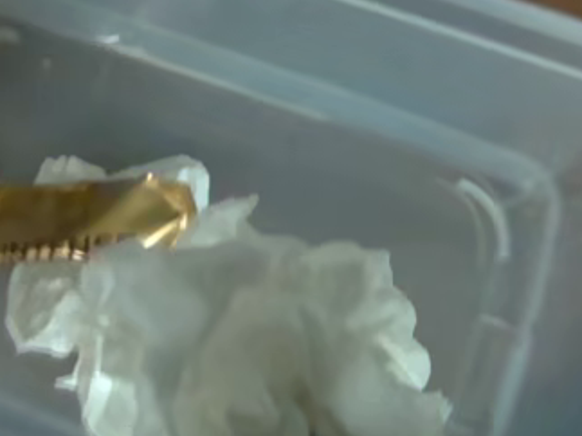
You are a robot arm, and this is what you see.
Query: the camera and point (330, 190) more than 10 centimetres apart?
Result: Yes
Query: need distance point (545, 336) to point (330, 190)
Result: 11.2 centimetres
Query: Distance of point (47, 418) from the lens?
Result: 24.2 centimetres
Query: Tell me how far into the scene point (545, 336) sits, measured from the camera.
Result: 25.4 centimetres
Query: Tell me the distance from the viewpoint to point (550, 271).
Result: 25.9 centimetres
